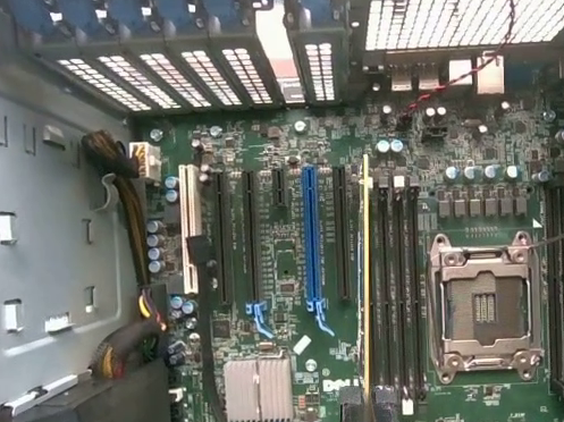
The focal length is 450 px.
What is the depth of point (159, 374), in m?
0.279
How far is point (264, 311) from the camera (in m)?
0.310
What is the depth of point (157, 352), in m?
0.289
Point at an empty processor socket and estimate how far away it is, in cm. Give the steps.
Position in the image: (486, 305)
Endpoints: (481, 247), (486, 370)
Apparent size = √((486 − 481)² + (370 − 247)²) = 123 px
Actual size ≈ 8.4 cm
Distance = focal length × actual size ÷ apparent size = 450 × 8.4 ÷ 123 = 30.7 cm
